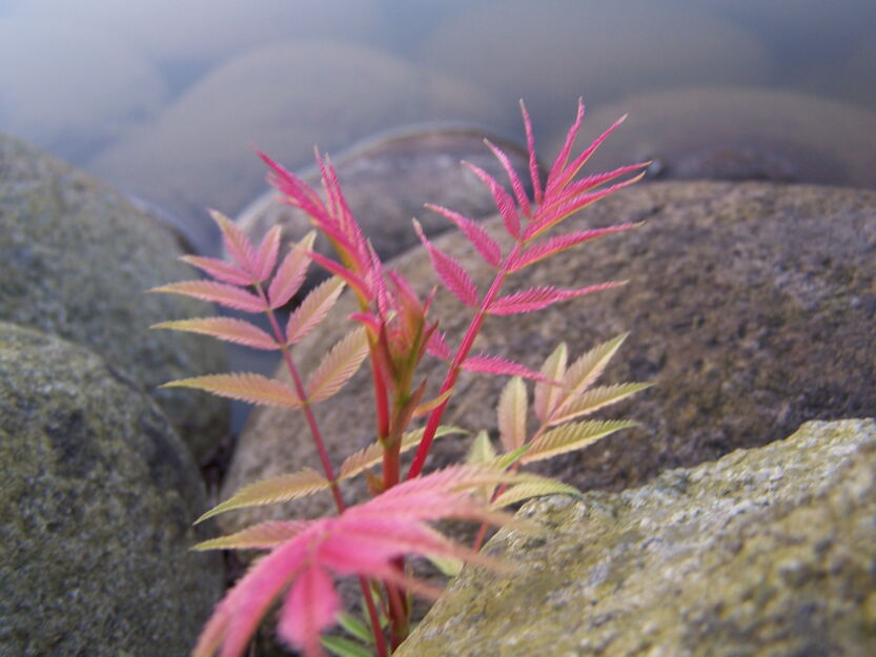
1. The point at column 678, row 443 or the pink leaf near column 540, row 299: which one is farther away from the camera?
The point at column 678, row 443 is the farther one.
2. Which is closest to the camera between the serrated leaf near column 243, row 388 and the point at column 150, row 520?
The serrated leaf near column 243, row 388 is in front.
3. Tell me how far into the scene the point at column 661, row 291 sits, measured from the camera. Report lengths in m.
The depth is 0.473 metres.
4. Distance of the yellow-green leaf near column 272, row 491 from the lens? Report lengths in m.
I'd say 0.306 metres.
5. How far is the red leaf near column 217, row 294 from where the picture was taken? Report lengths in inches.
13.4 inches.
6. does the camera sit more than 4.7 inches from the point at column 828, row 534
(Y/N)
Y.
